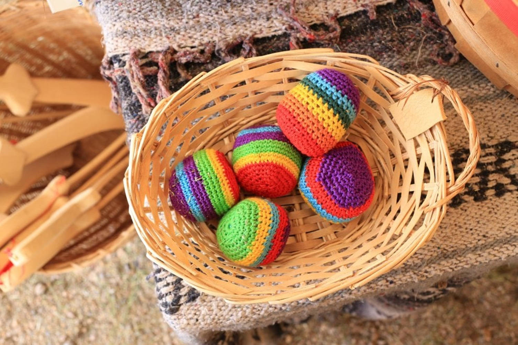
What's the depth to the point at <227, 118>?
A) 22.0 inches
B) 12.0 inches
C) 73.7 inches
D) 40.2 inches
A)

At what distance from the camera does the blank cardboard tag at <418, 112> appear?
A) 41.6 inches
B) 87.5 inches
C) 19.7 inches
D) 184.1 inches
C)

distance the green striped crochet ball at <253, 232> and the point at <26, 85>
A) 4.1 inches
B) 11.7 inches
C) 6.9 inches
D) 2.4 inches
B)

farther from camera: the point at <26, 85> or the wicker basket at <311, 235>?
A) the point at <26, 85>
B) the wicker basket at <311, 235>
A)

Any idea how far the wicker basket at <311, 235> is from the blank cardboard tag at <418, 112>?
A) 8.2 inches
B) 5.4 inches
B)

From the crocheted ball at <318, 111>, how far is the point at <227, 118>?
A) 1.8 inches
B) 5.1 inches
C) 3.6 inches
D) 2.5 inches
C)

